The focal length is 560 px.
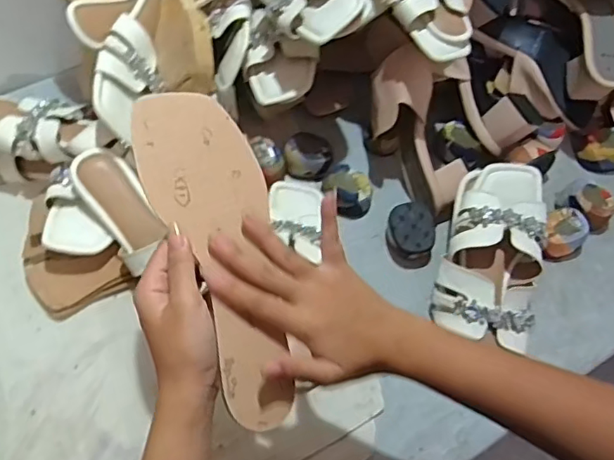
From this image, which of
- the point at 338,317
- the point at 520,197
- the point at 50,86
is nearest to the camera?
the point at 338,317

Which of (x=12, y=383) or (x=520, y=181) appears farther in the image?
(x=520, y=181)

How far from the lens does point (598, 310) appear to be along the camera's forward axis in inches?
25.27

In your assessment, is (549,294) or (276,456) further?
(549,294)

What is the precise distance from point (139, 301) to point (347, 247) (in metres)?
0.355

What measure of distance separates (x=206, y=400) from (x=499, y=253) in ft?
1.287

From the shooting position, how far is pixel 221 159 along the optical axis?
1.335 feet

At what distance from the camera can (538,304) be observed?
0.631 m

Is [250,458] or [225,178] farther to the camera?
[250,458]

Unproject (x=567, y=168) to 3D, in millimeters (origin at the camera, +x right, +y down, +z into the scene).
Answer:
(340, -80, 733)

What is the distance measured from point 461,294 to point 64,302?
0.424m

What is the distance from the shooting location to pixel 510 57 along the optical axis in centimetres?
71.1

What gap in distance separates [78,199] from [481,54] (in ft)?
1.687

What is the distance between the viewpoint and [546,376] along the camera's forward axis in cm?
38.0

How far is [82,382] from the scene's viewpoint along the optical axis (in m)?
0.566

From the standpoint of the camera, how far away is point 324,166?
27.21 inches

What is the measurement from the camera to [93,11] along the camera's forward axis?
601mm

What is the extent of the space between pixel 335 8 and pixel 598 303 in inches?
17.39

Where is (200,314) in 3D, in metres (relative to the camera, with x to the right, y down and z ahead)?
(-0.067, 0.053, 0.353)

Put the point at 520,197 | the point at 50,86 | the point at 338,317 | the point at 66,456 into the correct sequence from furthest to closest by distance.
the point at 50,86 → the point at 520,197 → the point at 66,456 → the point at 338,317

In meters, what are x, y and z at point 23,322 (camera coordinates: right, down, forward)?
(-0.303, 0.099, 0.596)

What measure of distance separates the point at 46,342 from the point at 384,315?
38.1 cm

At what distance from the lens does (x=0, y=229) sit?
2.110ft
